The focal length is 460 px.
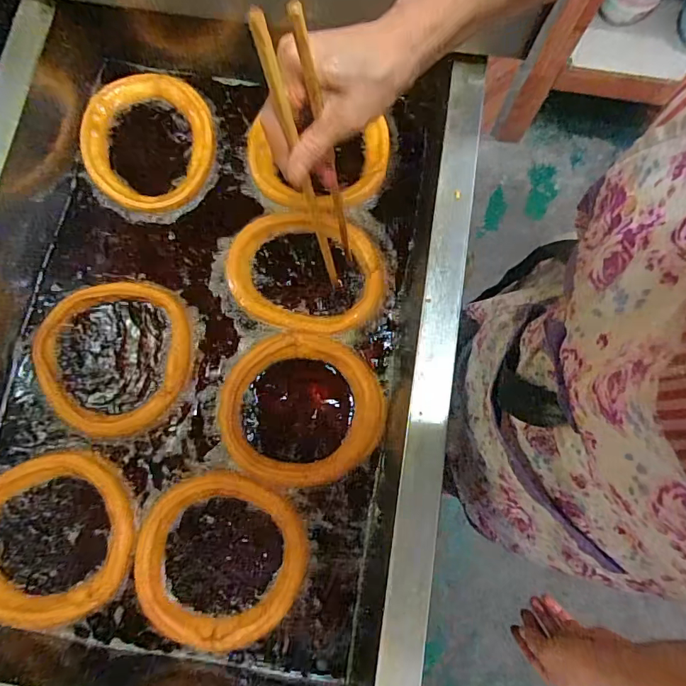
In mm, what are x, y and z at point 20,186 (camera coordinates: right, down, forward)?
(-424, -205, 600)

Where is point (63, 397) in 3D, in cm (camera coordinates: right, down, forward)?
(-34.9, 6.9, 57.1)

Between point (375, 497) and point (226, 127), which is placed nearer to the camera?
point (375, 497)

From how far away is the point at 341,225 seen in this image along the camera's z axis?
61.3 cm

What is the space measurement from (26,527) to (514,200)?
141.8 centimetres

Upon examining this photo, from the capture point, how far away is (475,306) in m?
0.49

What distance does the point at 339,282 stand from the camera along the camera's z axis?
60.3cm

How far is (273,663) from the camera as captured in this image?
0.51 metres

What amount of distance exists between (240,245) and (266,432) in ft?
0.81

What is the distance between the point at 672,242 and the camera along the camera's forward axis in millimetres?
176

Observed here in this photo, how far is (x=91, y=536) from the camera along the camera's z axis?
0.55 meters

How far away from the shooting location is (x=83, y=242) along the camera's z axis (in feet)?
2.02

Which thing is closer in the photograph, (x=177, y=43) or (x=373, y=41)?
(x=373, y=41)

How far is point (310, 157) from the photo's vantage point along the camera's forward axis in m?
0.32

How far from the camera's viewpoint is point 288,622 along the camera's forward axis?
1.701ft

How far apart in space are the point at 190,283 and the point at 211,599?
38.6 centimetres

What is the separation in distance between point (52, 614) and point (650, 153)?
2.238 feet

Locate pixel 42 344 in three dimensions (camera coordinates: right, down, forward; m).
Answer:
(-0.383, 0.001, 0.582)

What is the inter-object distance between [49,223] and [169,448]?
351 millimetres

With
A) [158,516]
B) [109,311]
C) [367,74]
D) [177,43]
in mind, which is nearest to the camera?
[367,74]

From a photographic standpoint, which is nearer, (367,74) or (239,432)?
(367,74)

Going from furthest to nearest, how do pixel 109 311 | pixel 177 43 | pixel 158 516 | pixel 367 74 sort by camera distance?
pixel 177 43 > pixel 109 311 > pixel 158 516 > pixel 367 74

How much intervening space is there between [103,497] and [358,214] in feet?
1.57
